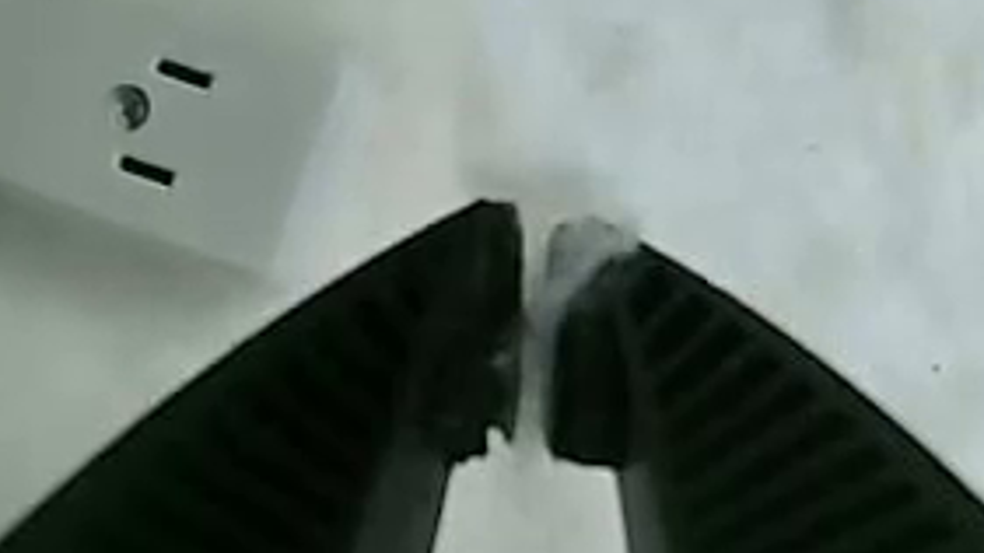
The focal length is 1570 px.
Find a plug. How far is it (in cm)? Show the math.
Location: (169, 127)
Edge pixels: (73, 210), (137, 0)
Apparent size = sqrt((137 - 73)**2 + (210 - 0)**2) = 220 px
Physical size ~ 2.7 cm
Distance from the camera = focal length * physical size / apparent size = 1570 * 2.7 / 220 = 19.3 cm
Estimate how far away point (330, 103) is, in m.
0.18
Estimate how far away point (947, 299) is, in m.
0.20
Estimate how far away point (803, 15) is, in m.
0.21
